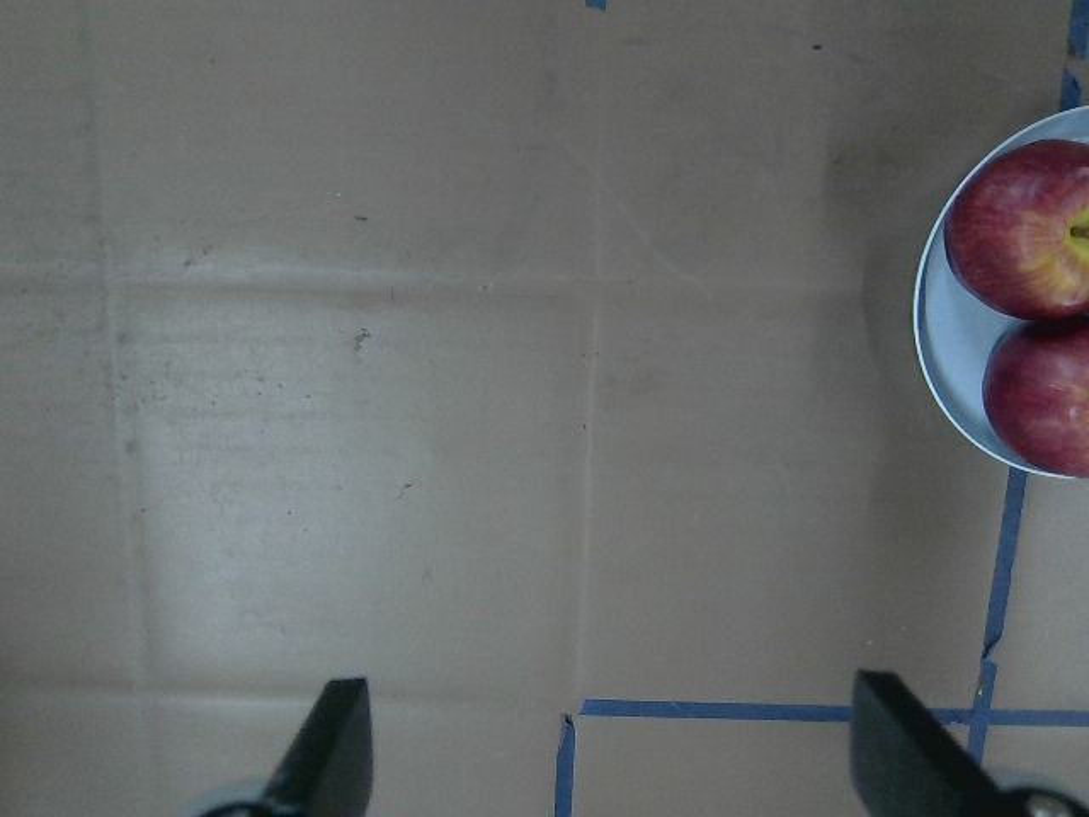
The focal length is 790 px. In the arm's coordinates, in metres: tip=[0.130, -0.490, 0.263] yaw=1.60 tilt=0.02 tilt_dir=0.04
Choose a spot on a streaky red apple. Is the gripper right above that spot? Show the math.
Streaky red apple: at (1018, 220)
Spot straight below the gripper: (574, 459)
Gap right in the picture ≈ 0.185 m
Gap up in the picture ≈ 0.110 m
Picture right, in the arm's axes = (cos(yaw), sin(yaw)) = (cos(1.60), sin(1.60)) = (-0.029, 1.000)
Picture up, in the arm's axes = (-sin(yaw), cos(yaw)) = (-1.000, -0.029)
Move = gap right * picture right + gap up * picture up = 0.185 * (-0.029, 1.000) + 0.110 * (-1.000, -0.029) = (-0.115, 0.182) m
Target = tip + move = (0.130, -0.490) + (-0.115, 0.182) = (0.015, -0.308) m
Length of the move = sqrt((-0.115)^2 + 0.182^2) = 0.215 m
Lined up (within 0.02 m)? 0.215 >= 0.02, so no
